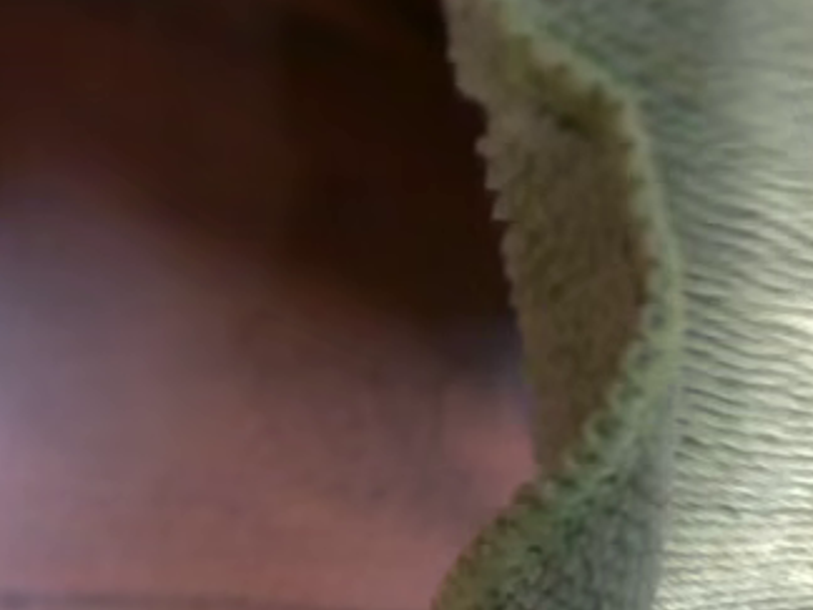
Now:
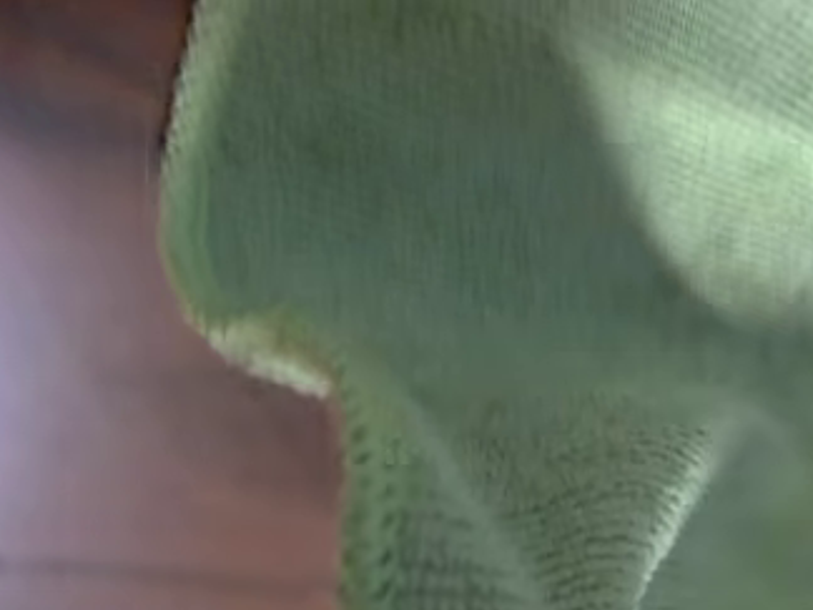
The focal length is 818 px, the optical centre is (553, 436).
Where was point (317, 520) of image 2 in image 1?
[409, 540]
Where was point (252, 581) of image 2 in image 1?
[322, 609]
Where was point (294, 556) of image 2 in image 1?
[375, 579]
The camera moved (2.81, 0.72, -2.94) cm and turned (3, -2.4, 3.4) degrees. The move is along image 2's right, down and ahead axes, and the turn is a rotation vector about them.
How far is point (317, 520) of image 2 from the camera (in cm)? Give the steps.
Match in image 1: (409, 540)
Lens distortion: small
Without the rotation = (409, 540) rotated by (-3, 2.4, -3.4) degrees = (451, 590)
Parallax in x = 451 - 317 = 134 px
Pixels from centre = 451 - 553 = -102 px
Depth = (focal length * move right - pixels from centre * move ahead) / parallax = (818 * 2.81 - (-102) * (-2.94)) / 134 = (2298.58 - 299.88) / 134 = 1998.7 / 134 = 14.9 cm
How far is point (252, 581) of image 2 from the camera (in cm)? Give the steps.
Match in image 1: (322, 609)
Lens distortion: small
Without the rotation = (322, 609) rotated by (-3, 2.4, -3.4) degrees = (368, 665)
Parallax in x = 368 - 252 = 116 px
Pixels from centre = 368 - 553 = -185 px
Depth = (focal length * move right - pixels from centre * move ahead) / parallax = (818 * 2.81 - (-185) * (-2.94)) / 116 = (2298.58 - 543.9) / 116 = 1754.68 / 116 = 15.1 cm
